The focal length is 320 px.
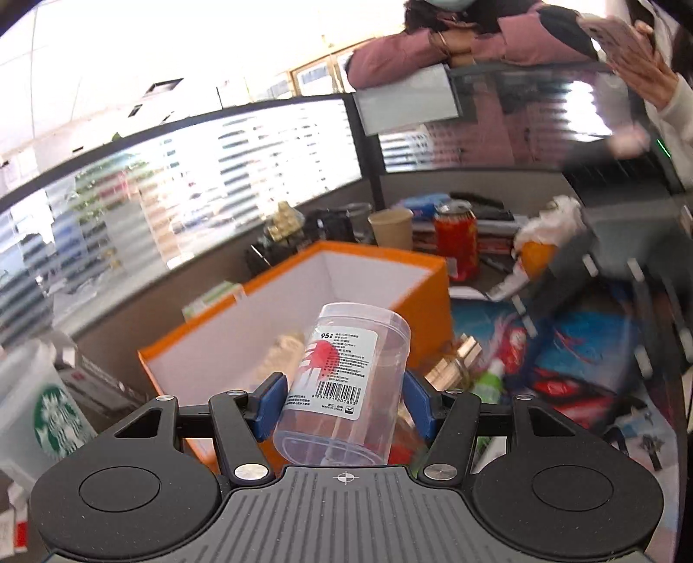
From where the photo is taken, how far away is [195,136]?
420 millimetres

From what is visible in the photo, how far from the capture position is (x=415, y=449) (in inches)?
9.57

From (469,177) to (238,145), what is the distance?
0.46 m

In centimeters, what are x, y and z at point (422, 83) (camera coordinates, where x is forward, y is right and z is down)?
(55.5, 15.6, -45.2)

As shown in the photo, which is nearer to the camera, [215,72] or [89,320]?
[89,320]

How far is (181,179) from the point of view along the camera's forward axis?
423 millimetres

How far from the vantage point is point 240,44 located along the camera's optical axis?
11.580 ft

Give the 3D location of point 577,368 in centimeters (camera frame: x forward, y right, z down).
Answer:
(27.1, 24.1, 7.2)

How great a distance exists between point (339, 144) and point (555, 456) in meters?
0.73

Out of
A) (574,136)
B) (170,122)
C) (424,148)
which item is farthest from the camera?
(424,148)

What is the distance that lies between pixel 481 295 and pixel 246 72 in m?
5.69

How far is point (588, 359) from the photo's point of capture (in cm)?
27.4

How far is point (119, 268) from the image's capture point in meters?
0.37

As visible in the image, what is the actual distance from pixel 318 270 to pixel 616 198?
0.37 m

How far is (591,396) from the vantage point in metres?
0.24

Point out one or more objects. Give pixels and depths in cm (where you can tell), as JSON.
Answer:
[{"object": "partition", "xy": [476, 108], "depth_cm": 53.0}, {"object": "paper cup", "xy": [392, 228], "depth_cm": 51.3}, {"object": "orange box", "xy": [428, 298], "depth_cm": 30.1}, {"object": "clear plastic jar", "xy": [346, 381]}]

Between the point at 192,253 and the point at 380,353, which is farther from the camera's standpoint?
the point at 192,253

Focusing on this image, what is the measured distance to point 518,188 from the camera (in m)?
0.56
